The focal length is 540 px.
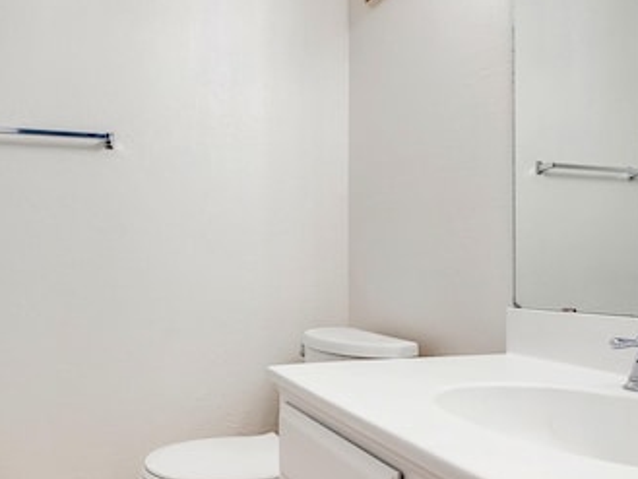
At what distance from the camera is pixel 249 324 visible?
1.81 meters

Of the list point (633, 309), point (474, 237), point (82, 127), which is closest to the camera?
point (633, 309)

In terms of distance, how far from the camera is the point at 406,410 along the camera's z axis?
2.24 feet

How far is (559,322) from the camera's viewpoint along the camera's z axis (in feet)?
3.65

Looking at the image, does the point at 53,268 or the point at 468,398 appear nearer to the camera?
the point at 468,398

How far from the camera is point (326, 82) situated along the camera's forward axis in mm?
1987

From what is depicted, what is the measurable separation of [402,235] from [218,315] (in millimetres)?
645

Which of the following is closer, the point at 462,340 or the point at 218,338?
the point at 462,340

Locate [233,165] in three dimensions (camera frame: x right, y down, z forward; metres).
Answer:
(-0.30, -0.24, 1.83)

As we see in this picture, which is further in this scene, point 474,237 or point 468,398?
point 474,237

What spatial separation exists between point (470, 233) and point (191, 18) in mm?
1147

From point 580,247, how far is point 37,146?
1.46 meters

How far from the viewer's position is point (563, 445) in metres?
0.84

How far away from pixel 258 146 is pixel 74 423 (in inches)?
42.9

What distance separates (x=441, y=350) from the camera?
1.45 meters

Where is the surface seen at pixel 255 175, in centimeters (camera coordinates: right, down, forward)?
(-23, -21, 186)

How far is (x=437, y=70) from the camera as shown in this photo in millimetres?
1517

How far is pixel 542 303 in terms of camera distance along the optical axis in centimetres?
117

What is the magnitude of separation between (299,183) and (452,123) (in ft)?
2.06

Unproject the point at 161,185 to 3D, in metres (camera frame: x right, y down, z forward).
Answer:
(-0.52, -0.17, 1.72)

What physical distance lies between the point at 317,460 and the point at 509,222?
0.73 metres

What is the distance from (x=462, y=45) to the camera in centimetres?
143

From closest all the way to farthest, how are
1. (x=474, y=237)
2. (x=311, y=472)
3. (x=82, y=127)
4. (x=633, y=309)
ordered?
1. (x=311, y=472)
2. (x=633, y=309)
3. (x=474, y=237)
4. (x=82, y=127)
